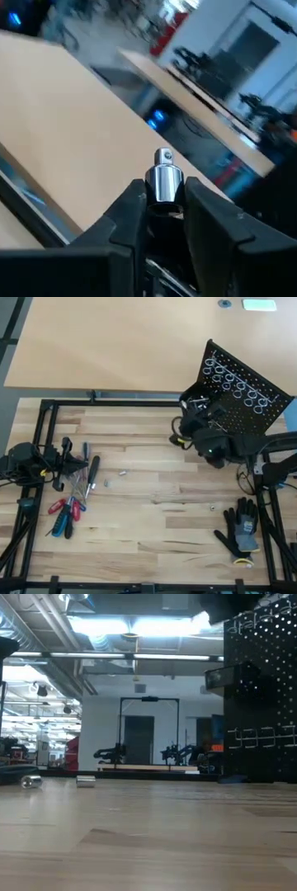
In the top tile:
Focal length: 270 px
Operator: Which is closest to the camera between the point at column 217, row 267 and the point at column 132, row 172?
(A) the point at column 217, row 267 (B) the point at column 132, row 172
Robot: A
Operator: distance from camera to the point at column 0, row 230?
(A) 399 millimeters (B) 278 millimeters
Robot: A
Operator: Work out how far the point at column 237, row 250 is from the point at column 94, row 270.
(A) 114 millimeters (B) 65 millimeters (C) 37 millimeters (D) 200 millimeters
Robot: C
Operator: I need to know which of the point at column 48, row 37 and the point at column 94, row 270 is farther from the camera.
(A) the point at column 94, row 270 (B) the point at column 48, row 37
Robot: B
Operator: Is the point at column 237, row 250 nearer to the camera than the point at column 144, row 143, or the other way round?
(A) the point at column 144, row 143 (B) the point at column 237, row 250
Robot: B
